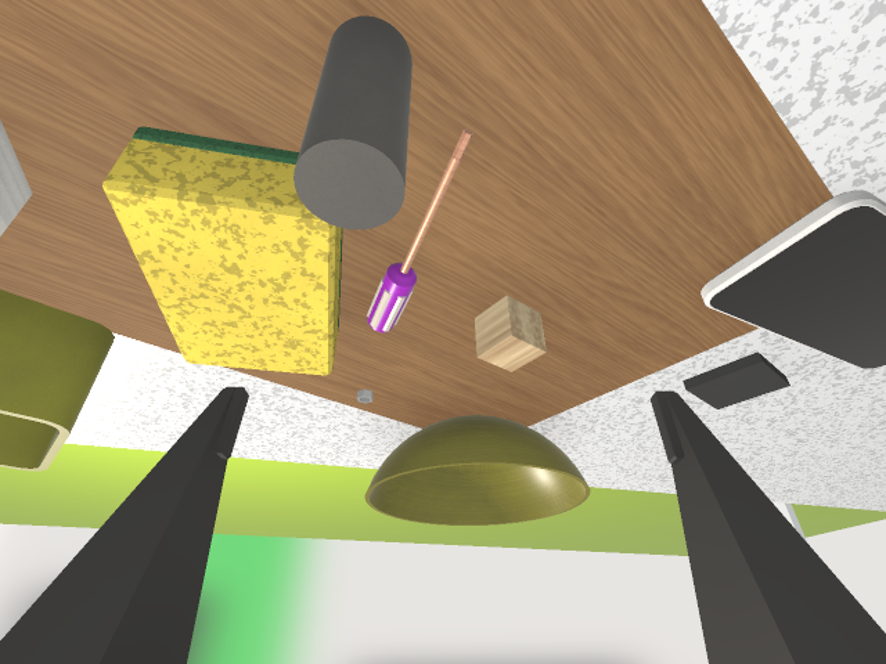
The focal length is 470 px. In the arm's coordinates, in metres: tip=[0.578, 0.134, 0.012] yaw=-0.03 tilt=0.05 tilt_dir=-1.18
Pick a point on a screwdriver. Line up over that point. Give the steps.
Screwdriver: at (402, 273)
Where the gripper would land: (445, 184)
Error right in the image ≈ -0.019 m
Error up in the image ≈ -0.040 m
Image right, in the arm's axes = (cos(yaw), sin(yaw)) = (cos(-0.03), sin(-0.03)) = (1.000, -0.030)
Image up, in the arm's axes = (-sin(yaw), cos(yaw)) = (0.030, 1.000)
Move = error right * image right + error up * image up = -0.019 * (1.000, -0.030) + (-0.040) * (0.030, 1.000) = (-0.020, -0.039) m
New position = tip + move = (0.578, 0.134) + (-0.020, -0.039) = (0.558, 0.095) m
Distance to move = sqrt((-0.020)^2 + (-0.039)^2) = 0.044 m
Lined up before moving (within 0.02 m)? 0.044 >= 0.02, so no
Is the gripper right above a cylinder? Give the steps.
Cylinder: at (357, 127)
Where the gripper would land: (445, 184)
Error right in the image ≈ -0.019 m
Error up in the image ≈ 0.055 m
Image right, in the arm's axes = (cos(yaw), sin(yaw)) = (cos(-0.03), sin(-0.03)) = (1.000, -0.030)
Image up, in the arm's axes = (-sin(yaw), cos(yaw)) = (0.030, 1.000)
Move = error right * image right + error up * image up = -0.019 * (1.000, -0.030) + 0.055 * (0.030, 1.000) = (-0.017, 0.056) m
New position = tip + move = (0.578, 0.134) + (-0.017, 0.056) = (0.561, 0.190) m
Distance to move = sqrt((-0.017)^2 + 0.056^2) = 0.059 m
Lined up (within 0.02 m)? 0.059 >= 0.02, so no
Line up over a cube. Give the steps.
Cube: at (510, 334)
Where the gripper would land: (445, 184)
Error right in the image ≈ 0.029 m
Error up in the image ≈ -0.066 m
Image right, in the arm's axes = (cos(yaw), sin(yaw)) = (cos(-0.03), sin(-0.03)) = (1.000, -0.030)
Image up, in the arm's axes = (-sin(yaw), cos(yaw)) = (0.030, 1.000)
Move = error right * image right + error up * image up = 0.029 * (1.000, -0.030) + (-0.066) * (0.030, 1.000) = (0.027, -0.067) m
New position = tip + move = (0.578, 0.134) + (0.027, -0.067) = (0.605, 0.067) m
Distance to move = sqrt(0.027^2 + (-0.067)^2) = 0.072 m
Lined up before moving (within 0.02 m)? 0.072 >= 0.02, so no
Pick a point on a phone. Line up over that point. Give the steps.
Phone: at (817, 281)
Where the gripper would land: (445, 184)
Error right in the image ≈ 0.167 m
Error up in the image ≈ -0.049 m
Image right, in the arm's axes = (cos(yaw), sin(yaw)) = (cos(-0.03), sin(-0.03)) = (1.000, -0.030)
Image up, in the arm's axes = (-sin(yaw), cos(yaw)) = (0.030, 1.000)
Move = error right * image right + error up * image up = 0.167 * (1.000, -0.030) + (-0.049) * (0.030, 1.000) = (0.166, -0.054) m
New position = tip + move = (0.578, 0.134) + (0.166, -0.054) = (0.744, 0.080) m
Distance to move = sqrt(0.166^2 + (-0.054)^2) = 0.175 m
Lined up before moving (within 0.02 m)? 0.175 >= 0.02, so no
